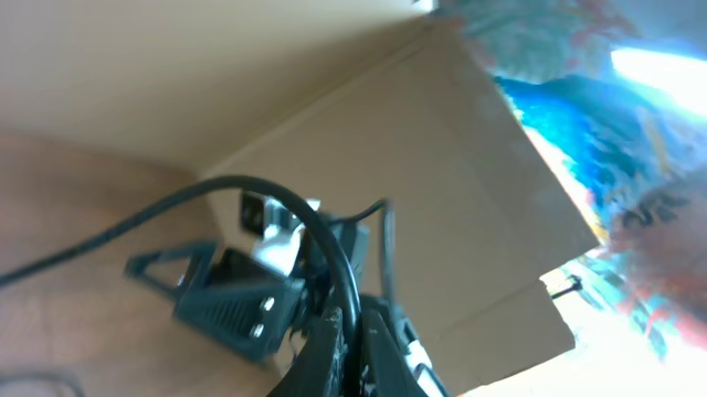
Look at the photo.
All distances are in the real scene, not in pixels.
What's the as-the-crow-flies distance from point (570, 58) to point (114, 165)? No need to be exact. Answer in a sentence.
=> The real-world distance between point (570, 58) and point (114, 165) is approximately 2.5 m.
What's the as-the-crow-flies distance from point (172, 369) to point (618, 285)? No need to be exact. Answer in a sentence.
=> The real-world distance between point (172, 369) and point (618, 285) is approximately 2.3 m.
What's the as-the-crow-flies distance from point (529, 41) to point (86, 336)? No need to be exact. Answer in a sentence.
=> The real-world distance between point (529, 41) and point (86, 336) is approximately 2.6 m.
